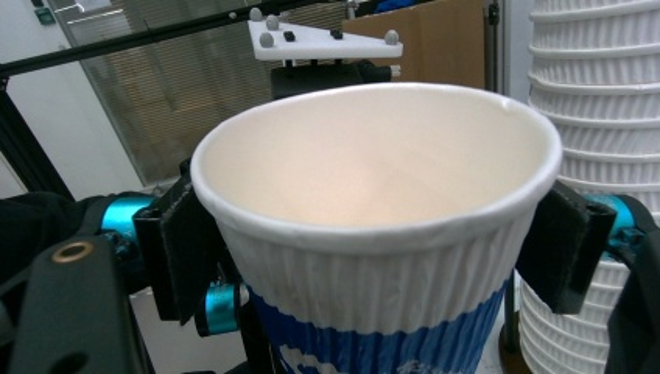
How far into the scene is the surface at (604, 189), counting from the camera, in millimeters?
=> Roughly 152 mm from the viewpoint.
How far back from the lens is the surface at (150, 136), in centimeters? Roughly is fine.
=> 253 cm.
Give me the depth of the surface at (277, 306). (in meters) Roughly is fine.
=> Maybe 0.06 m.
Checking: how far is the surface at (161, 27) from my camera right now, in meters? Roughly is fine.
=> The camera is 1.10 m from the surface at (161, 27).
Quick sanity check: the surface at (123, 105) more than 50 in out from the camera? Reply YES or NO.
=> YES
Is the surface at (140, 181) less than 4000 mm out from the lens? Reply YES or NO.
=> YES
